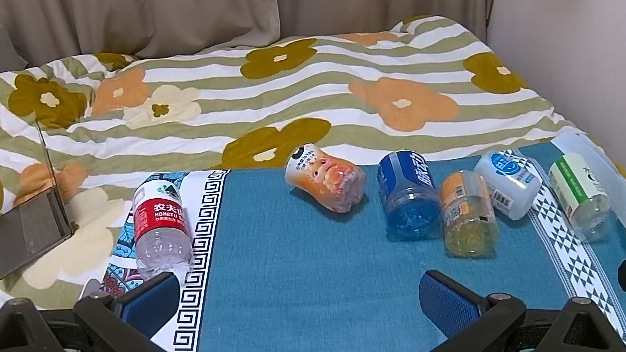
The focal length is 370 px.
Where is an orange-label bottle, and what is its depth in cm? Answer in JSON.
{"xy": [327, 179], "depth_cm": 41.3}
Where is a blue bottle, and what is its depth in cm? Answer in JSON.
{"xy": [408, 196], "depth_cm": 37.3}
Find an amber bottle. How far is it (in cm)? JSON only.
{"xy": [469, 214], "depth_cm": 34.8}
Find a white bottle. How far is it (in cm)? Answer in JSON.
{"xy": [509, 183], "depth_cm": 38.0}
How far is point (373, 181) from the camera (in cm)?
48.1
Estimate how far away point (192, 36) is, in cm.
143.5
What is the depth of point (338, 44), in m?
1.17
